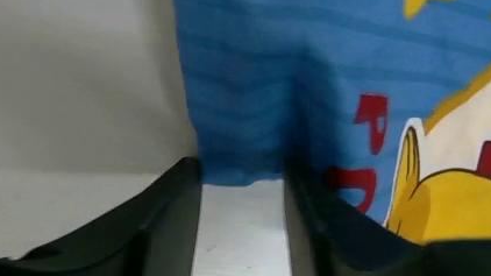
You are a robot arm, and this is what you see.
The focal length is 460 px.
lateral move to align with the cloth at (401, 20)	right 5 cm
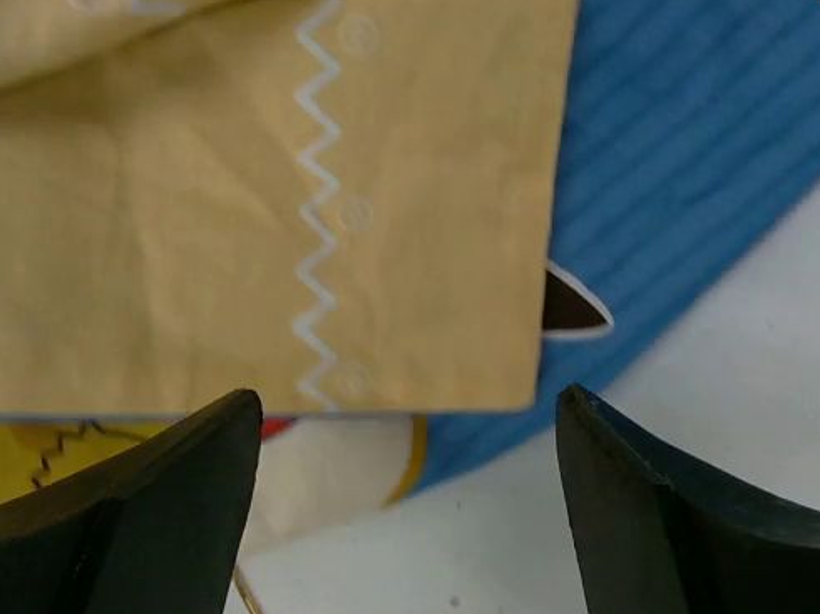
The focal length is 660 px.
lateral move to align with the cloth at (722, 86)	right 10 cm
